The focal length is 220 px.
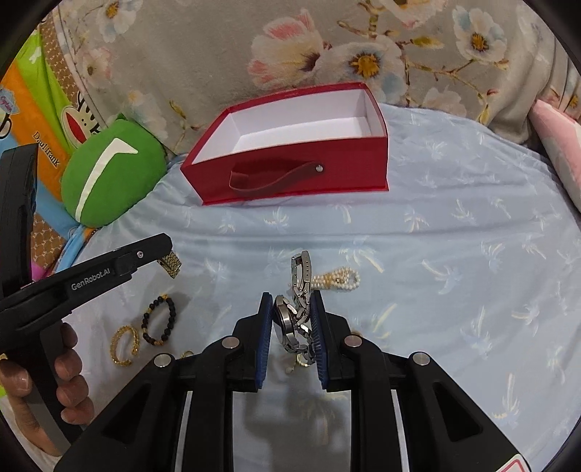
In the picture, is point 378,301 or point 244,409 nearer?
point 244,409

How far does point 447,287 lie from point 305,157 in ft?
0.769

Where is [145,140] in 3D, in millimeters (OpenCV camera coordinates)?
(-423, -299, 500)

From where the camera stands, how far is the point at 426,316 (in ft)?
0.573

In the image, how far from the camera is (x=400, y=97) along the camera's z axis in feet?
1.361

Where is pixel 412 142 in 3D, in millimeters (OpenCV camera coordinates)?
(235, -198, 364)

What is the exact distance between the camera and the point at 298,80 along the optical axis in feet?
1.350

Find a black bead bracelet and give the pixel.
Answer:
(160,320)

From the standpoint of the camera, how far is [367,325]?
0.185 meters

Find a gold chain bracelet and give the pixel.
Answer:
(124, 345)

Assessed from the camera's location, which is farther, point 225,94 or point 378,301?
point 225,94

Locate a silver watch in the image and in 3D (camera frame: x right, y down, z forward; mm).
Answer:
(296,312), at (2, 36, 115)

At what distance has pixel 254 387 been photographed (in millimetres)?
61

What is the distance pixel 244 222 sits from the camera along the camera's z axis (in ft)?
1.058

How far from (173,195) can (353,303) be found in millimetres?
432

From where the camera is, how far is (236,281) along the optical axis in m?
0.252

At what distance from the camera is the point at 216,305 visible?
0.766 feet

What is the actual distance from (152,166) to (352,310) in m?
0.621

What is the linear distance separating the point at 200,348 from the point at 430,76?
655 millimetres

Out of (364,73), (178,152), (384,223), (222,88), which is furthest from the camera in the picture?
(178,152)
